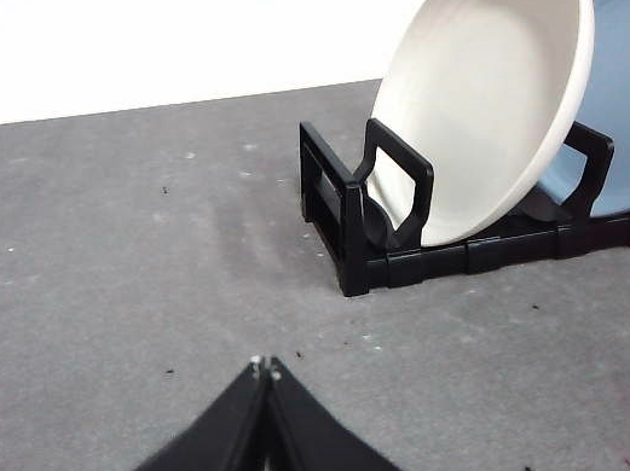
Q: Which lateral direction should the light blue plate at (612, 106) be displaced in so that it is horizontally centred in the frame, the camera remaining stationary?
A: left
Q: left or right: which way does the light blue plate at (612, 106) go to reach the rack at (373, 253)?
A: left
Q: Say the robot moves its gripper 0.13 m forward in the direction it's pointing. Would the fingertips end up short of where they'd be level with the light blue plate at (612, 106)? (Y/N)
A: Y
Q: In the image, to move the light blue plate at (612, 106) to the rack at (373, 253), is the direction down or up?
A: down
